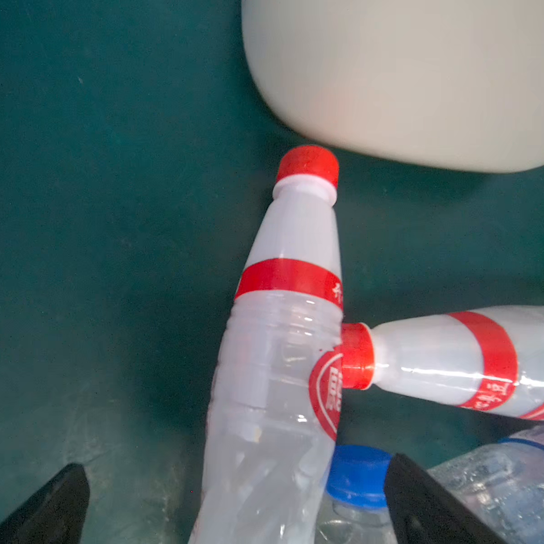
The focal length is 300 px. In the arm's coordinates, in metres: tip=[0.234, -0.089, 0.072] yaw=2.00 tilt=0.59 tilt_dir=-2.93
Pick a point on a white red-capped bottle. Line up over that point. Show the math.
White red-capped bottle: pixel (277, 388)
Going straight down, the gripper lands at: (220, 455)
Offset right in the picture: about 0.020 m
Offset up in the picture: about 0.023 m
Picture right, in the arm's axes = (cos(yaw), sin(yaw)) = (cos(2.00), sin(2.00)) = (-0.416, 0.909)
Picture up, in the arm's axes = (-sin(yaw), cos(yaw)) = (-0.909, -0.416)
Move = offset right * picture right + offset up * picture up = 0.020 * (-0.416, 0.909) + 0.023 * (-0.909, -0.416) = (-0.029, 0.009) m
Target = tip + move = (0.234, -0.089) + (-0.029, 0.009) = (0.205, -0.080) m
Distance to move = sqrt((-0.029)^2 + 0.009^2) = 0.030 m
Lined up already (within 0.02 m)? 0.030 >= 0.02, so no
